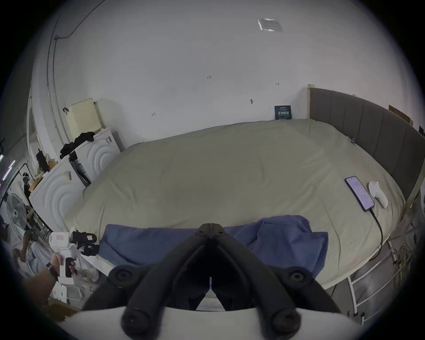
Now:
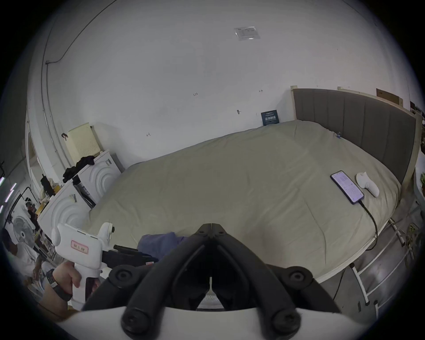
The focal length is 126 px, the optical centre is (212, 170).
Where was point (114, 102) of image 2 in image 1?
[121, 78]
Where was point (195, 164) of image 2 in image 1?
[202, 148]
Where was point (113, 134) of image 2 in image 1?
[117, 112]
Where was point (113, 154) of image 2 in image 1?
[114, 132]
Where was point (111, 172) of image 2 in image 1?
[111, 150]
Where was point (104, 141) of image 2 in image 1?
[106, 118]
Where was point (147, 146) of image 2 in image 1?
[151, 127]
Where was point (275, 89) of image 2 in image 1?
[292, 85]
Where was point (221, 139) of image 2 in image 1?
[231, 127]
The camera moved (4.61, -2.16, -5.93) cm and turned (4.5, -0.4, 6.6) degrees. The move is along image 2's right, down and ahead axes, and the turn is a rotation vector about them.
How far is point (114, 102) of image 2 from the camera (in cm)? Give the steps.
Match in image 1: (121, 78)
Lens distortion: too large to triangulate
Depth by eye ≈ 101.8 cm
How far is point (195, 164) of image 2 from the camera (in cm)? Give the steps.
Match in image 1: (202, 148)
Lens distortion: small
With the camera's turn undone = (202, 148) rotated by (-4.5, 0.4, -6.6) degrees = (201, 159)
Parallax in x = 201 − 195 = 6 px, too small to triangulate
Depth by eye ≈ 81.6 cm
